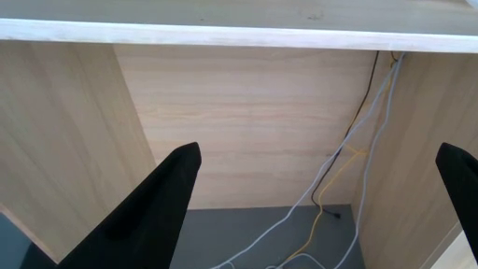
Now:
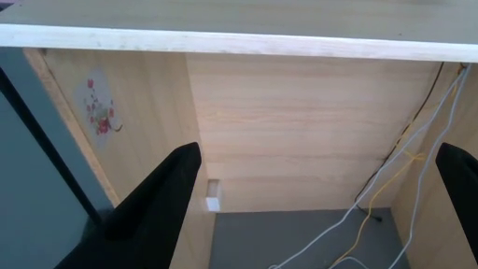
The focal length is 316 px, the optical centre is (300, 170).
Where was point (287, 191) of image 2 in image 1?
[241, 187]
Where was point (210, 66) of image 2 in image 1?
[141, 62]
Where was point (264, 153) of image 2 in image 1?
[211, 149]
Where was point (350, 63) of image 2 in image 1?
[283, 57]
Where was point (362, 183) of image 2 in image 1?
[317, 179]
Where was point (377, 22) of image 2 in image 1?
[173, 5]
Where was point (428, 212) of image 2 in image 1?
[375, 208]
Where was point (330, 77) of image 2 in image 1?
[264, 71]
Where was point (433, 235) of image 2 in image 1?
[379, 231]
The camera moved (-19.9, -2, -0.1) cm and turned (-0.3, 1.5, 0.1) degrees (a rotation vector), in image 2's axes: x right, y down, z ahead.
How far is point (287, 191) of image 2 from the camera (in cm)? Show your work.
Same point in image 1: (241, 187)
Lens distortion: small
Without the rotation = (241, 187) rotated by (0.3, -1.5, -0.1) degrees = (232, 186)
Disparity in x = 232 - 287 = -55 px
Pixels from centre = 232 - 300 = -68 px
Depth = (focal length × move right - pixels from centre × move ahead) / disparity = (316 × (-19.9) - (-68) × (-0.1)) / (-55) = (-6288.4 - 6.8) / (-55) = -6295.2 / (-55) = 114.5 cm
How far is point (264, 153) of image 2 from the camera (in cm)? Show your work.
Same point in image 1: (211, 149)
Lens distortion: small
Without the rotation = (211, 149) rotated by (0.3, -1.5, -0.1) degrees = (202, 147)
Disparity in x = 202 - 264 = -62 px
Pixels from centre = 202 - 300 = -98 px
Depth = (focal length × move right - pixels from centre × move ahead) / disparity = (316 × (-19.9) - (-98) × (-0.1)) / (-62) = (-6288.4 - 9.8) / (-62) = -6298.2 / (-62) = 101.6 cm
